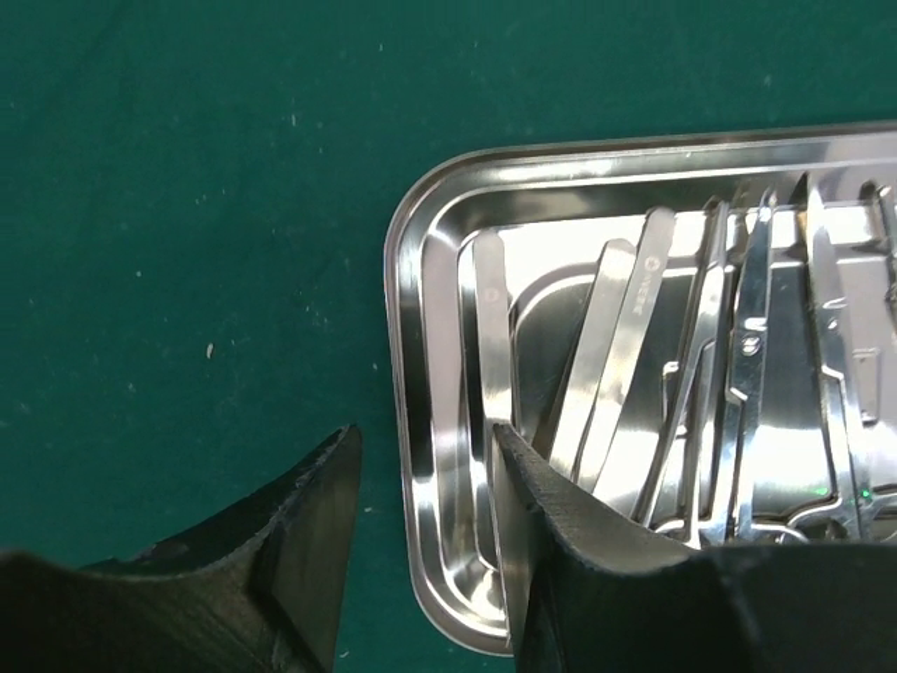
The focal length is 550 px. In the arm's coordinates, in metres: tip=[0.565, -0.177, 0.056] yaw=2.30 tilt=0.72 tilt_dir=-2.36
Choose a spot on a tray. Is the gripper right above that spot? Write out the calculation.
Tray: pixel (555, 202)
Where the gripper would land: (436, 400)
Gap right in the image ≈ 0.039 m
Gap up in the image ≈ 0.066 m
Image right, in the arm's axes = (cos(yaw), sin(yaw)) = (cos(2.30), sin(2.30)) = (-0.666, 0.746)
Image up, in the arm's axes = (-sin(yaw), cos(yaw)) = (-0.746, -0.666)
Move = gap right × image right + gap up × image up = 0.039 × (-0.666, 0.746) + 0.066 × (-0.746, -0.666) = (-0.075, -0.015) m
Target = tip + move = (0.565, -0.177) + (-0.075, -0.015) = (0.490, -0.192) m
Distance to move = √((-0.075)² + (-0.015)²) = 0.076 m
Lined up (within 0.02 m)? 0.076 ≥ 0.02, so no
